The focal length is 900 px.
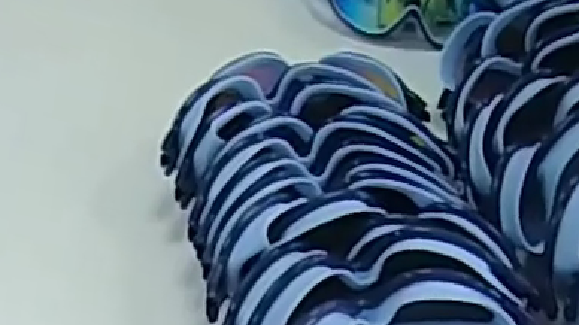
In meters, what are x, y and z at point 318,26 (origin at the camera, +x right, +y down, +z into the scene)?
(0.025, -0.113, 0.761)

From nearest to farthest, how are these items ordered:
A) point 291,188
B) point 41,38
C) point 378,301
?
point 378,301 < point 291,188 < point 41,38

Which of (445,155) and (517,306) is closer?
(517,306)

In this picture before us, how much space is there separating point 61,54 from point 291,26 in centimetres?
18.5

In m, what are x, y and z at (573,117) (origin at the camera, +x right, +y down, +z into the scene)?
(0.156, -0.025, 0.487)

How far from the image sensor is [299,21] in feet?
2.519

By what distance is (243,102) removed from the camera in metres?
0.550

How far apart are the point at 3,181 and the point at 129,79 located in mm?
145

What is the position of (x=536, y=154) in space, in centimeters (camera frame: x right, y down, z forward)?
(13.4, -0.5, 48.1)

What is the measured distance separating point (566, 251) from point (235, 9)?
1.395ft

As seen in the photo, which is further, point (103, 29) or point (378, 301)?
point (103, 29)

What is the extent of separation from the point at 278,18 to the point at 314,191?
0.317 meters

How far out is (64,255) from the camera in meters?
0.532

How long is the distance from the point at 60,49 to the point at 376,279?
38.2 cm

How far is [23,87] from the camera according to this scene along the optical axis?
26.55 inches

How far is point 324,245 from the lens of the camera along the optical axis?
0.455 m

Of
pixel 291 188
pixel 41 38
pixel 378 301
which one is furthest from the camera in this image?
pixel 41 38

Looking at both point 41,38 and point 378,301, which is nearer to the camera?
point 378,301

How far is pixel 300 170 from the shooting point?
505 mm

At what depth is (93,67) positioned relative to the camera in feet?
2.322

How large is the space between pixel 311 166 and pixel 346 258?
0.085 metres

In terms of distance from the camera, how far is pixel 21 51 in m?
0.709

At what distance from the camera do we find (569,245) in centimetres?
44.4
